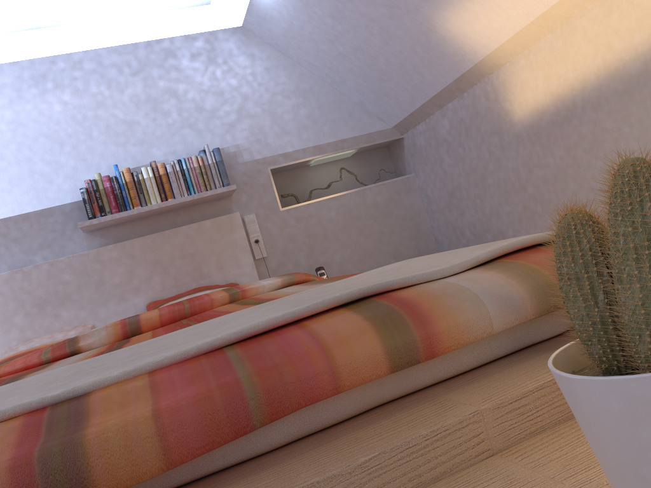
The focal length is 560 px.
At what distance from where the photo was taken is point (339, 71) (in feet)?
12.1

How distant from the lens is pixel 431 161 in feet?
12.4

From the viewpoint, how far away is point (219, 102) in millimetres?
3674

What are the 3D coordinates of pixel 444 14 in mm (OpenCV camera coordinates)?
(580, -1119, 2744)

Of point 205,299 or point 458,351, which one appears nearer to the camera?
point 458,351

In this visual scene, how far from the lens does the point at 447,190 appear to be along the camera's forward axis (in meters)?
3.68

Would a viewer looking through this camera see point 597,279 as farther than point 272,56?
No

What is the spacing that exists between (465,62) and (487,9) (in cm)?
42

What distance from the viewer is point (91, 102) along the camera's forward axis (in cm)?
345

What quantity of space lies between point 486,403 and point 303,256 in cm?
310

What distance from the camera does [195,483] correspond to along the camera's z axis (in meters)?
0.66

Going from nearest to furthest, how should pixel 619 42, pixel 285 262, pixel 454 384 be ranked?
pixel 454 384, pixel 619 42, pixel 285 262

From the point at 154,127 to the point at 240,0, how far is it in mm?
957

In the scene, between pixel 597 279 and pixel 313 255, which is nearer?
pixel 597 279

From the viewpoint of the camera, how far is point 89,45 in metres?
3.48

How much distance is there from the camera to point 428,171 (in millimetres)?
3837

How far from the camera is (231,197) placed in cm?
363

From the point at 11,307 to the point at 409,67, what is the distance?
103 inches

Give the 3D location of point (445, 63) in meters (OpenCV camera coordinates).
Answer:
(0.66, -0.98, 3.08)

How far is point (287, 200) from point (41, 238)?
5.24 feet

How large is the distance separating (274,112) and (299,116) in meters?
0.17

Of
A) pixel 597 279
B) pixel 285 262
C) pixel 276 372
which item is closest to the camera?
pixel 597 279

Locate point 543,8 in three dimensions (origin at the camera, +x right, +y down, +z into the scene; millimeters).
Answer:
(938, -1012, 2422)
